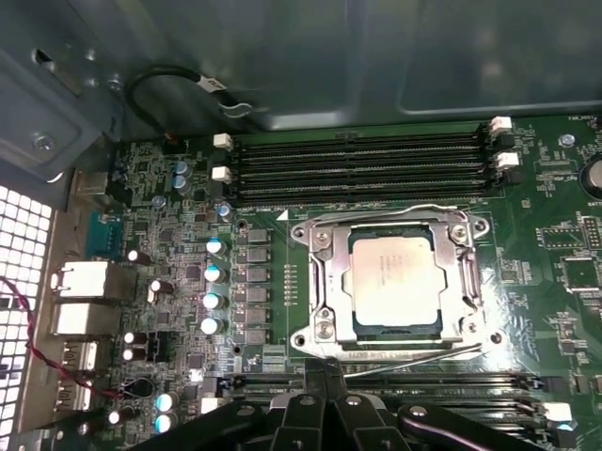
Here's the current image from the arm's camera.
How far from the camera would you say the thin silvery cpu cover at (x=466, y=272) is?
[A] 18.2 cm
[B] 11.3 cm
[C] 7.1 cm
[A]

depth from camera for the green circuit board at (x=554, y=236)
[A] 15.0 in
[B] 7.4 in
[B]

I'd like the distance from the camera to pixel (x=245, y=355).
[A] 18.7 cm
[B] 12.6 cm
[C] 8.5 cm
[A]

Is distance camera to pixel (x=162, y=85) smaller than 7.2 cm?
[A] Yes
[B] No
[B]

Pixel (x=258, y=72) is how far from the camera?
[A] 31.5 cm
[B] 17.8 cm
[B]

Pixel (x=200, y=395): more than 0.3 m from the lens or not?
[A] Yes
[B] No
[B]

